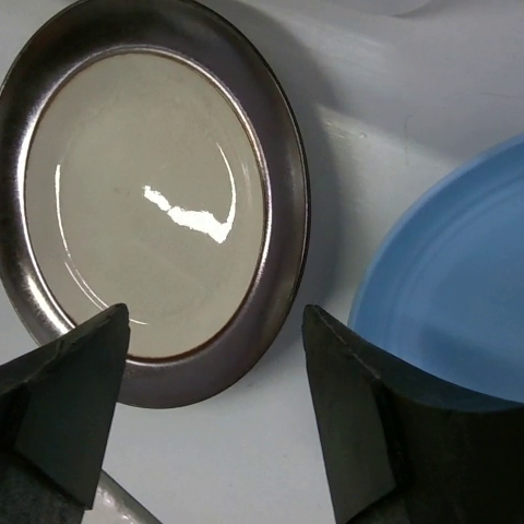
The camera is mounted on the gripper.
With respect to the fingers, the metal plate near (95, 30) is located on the left.
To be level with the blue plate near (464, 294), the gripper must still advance 2.6 centimeters.
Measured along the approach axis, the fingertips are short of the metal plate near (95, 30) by 15.5 centimeters.
